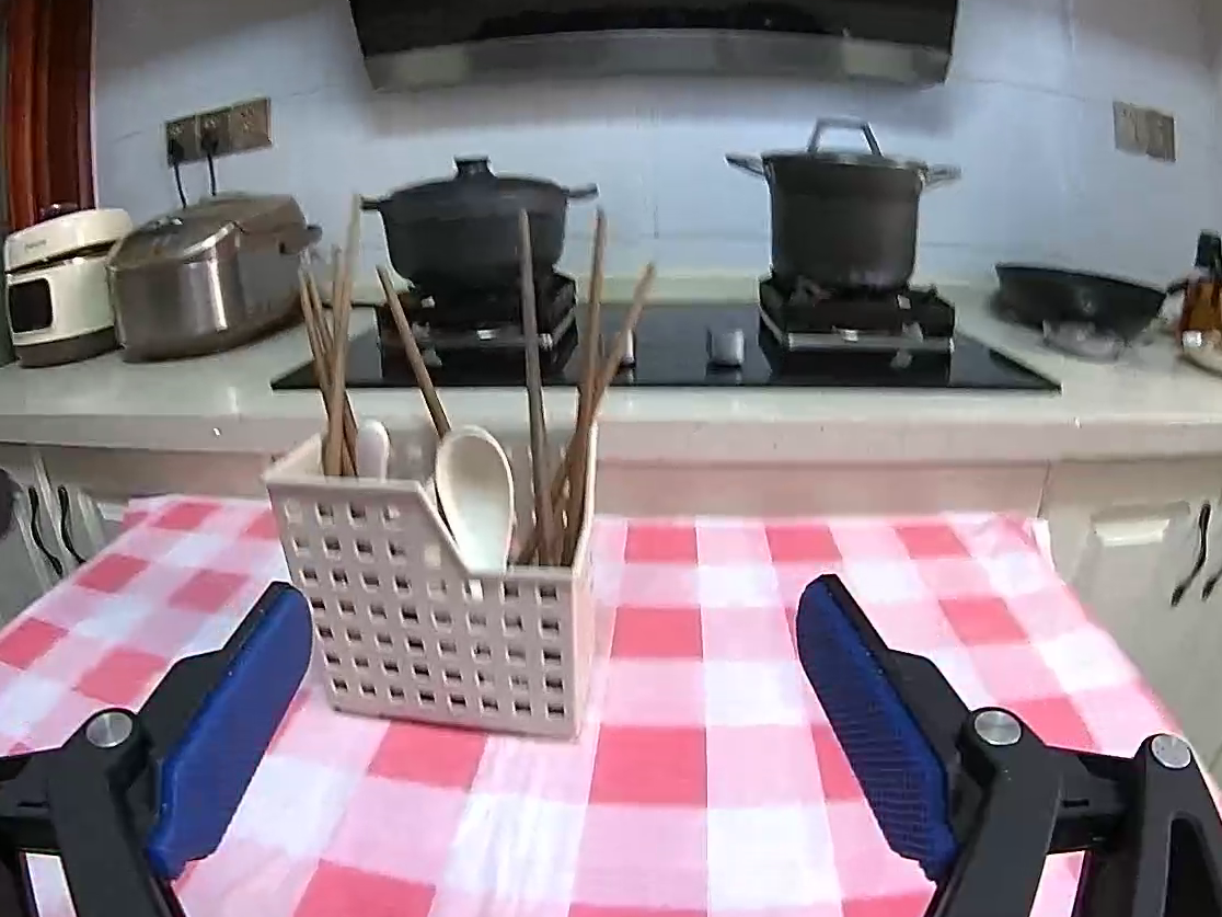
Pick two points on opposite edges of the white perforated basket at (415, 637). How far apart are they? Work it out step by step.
Real span ≈ 15.9 cm
Edges: (425, 428), (437, 721)
Span in the image = √((437 - 425)² + (721 - 428)²) = 293 px
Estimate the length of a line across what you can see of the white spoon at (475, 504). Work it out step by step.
Real span ≈ 7.0 cm
Edges: (471, 427), (479, 571)
Span in the image = √((479 - 471)² + (571 - 427)²) = 144 px
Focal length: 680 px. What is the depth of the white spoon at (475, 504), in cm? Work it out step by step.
Depth = focal length · real span / span in the image = 680 · 7.0 / 144 = 33.1 cm
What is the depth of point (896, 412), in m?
0.51
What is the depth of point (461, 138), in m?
1.06
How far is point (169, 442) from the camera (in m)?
0.61
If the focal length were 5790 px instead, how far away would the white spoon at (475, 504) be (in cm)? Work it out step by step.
Depth = focal length · real span / span in the image = 5790 · 7.0 / 144 = 281.5 cm
